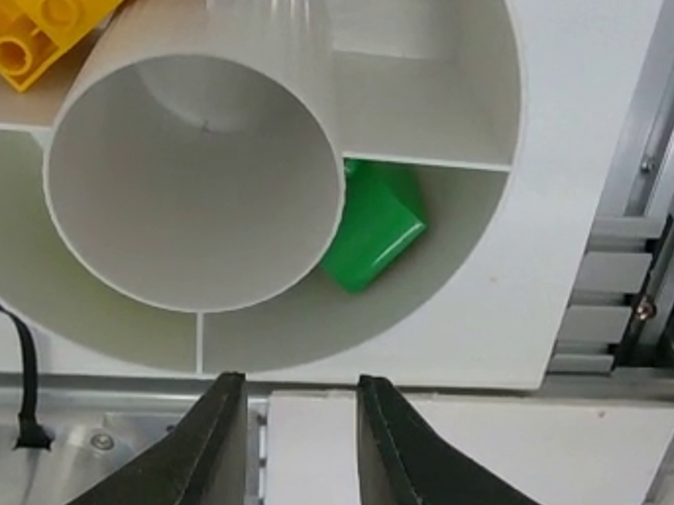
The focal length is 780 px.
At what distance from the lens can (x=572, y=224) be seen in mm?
312

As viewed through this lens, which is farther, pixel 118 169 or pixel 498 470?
pixel 498 470

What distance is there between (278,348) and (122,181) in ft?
0.225

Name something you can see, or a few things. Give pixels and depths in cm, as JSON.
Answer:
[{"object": "green lego", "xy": [376, 226], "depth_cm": 22.2}]

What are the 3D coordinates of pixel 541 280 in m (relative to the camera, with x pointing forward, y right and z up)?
(0.326, 0.085, -0.012)

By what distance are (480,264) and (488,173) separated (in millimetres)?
123

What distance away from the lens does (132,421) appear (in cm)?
34.6

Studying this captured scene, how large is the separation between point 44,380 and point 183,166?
0.172 meters

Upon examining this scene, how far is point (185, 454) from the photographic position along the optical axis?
0.326 feet

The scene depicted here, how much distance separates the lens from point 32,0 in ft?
0.573

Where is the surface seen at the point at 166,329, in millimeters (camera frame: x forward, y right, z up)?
(224, -50, -22)

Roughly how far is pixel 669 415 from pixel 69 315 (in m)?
0.281

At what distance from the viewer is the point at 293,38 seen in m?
0.169

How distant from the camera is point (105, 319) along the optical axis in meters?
0.219

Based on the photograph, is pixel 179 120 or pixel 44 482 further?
pixel 44 482

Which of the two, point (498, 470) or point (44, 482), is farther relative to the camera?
point (498, 470)

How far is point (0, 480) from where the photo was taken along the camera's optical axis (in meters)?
0.315

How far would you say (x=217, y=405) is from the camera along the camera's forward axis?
0.397 ft
